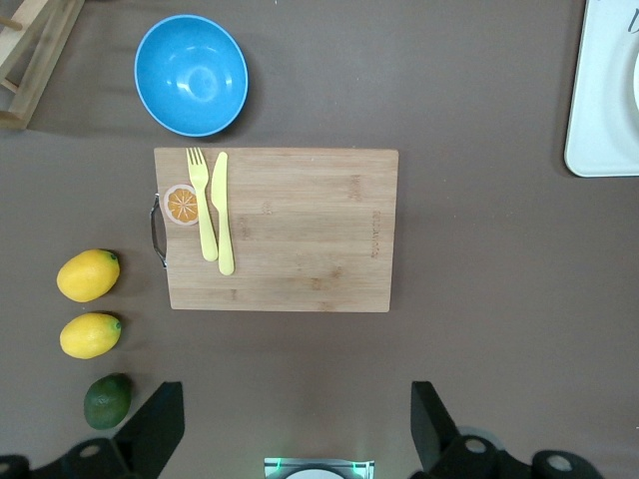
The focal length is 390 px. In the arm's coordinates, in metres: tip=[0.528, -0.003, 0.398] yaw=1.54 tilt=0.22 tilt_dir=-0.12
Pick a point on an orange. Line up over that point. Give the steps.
Orange: at (181, 205)
Spot straight below the gripper: (320, 203)
Gap right in the picture ~ -0.191 m
Gap up in the picture ~ 0.002 m
Picture right, in the arm's axes = (cos(yaw), sin(yaw)) = (cos(1.54), sin(1.54)) = (0.031, 1.000)
Picture up, in the arm's axes = (-sin(yaw), cos(yaw)) = (-1.000, 0.031)
Move = gap right * picture right + gap up * picture up = -0.191 * (0.031, 1.000) + 0.002 * (-1.000, 0.031) = (-0.008, -0.191) m
Target = tip + move = (0.528, -0.003) + (-0.008, -0.191) = (0.520, -0.194) m
Length of the move = sqrt((-0.008)**2 + (-0.191)**2) = 0.191 m
Lined up already (within 0.02 m)? 0.191 >= 0.02, so no
